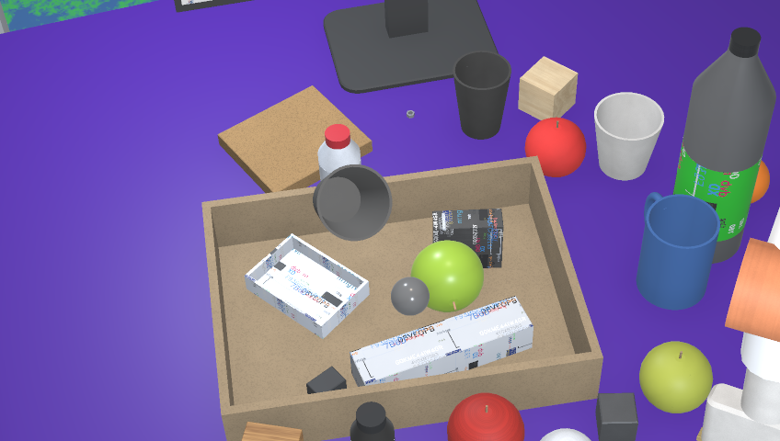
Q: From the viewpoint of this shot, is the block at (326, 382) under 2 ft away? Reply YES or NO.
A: NO
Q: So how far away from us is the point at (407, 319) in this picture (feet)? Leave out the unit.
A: 5.1
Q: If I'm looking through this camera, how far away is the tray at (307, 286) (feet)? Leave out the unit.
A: 5.2
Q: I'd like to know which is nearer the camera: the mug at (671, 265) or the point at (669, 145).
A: mug at (671, 265)
